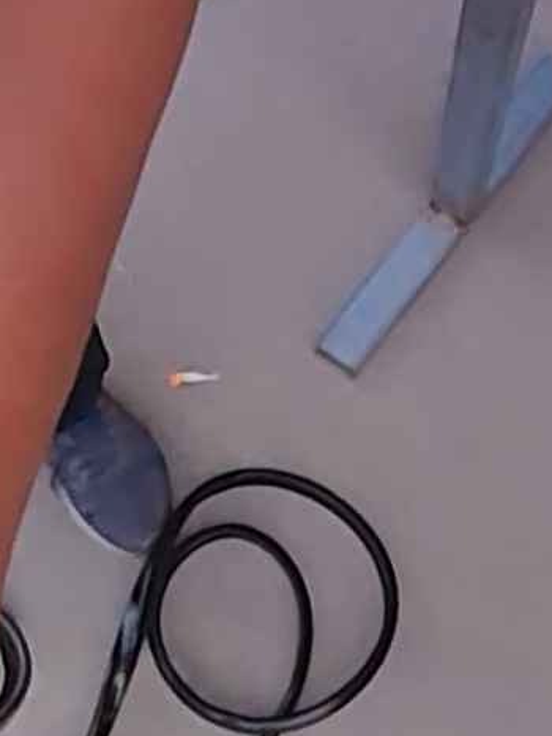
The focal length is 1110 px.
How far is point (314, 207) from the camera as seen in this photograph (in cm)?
128.1

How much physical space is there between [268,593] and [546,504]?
31.1 centimetres

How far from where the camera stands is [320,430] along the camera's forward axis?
3.990 ft

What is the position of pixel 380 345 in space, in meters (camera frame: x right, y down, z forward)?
(0.118, -0.026, 1.249)

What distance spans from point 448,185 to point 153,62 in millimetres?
948

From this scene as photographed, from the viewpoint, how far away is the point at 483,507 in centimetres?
118.9

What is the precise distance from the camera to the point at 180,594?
1.151 metres

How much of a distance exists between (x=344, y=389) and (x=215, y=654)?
314 mm

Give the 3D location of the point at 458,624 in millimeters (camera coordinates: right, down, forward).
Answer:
(188, 264, 1152)

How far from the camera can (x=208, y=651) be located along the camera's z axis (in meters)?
1.132

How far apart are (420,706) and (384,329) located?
0.405 m

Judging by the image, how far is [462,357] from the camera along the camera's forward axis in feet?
4.127

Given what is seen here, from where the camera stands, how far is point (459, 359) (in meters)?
1.255

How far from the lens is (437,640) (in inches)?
45.21

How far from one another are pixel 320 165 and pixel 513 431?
1.237ft

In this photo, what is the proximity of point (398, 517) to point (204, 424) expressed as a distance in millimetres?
233

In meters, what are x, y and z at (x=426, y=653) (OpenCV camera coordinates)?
(0.154, 0.291, 1.145)

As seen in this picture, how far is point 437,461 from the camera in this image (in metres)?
1.209
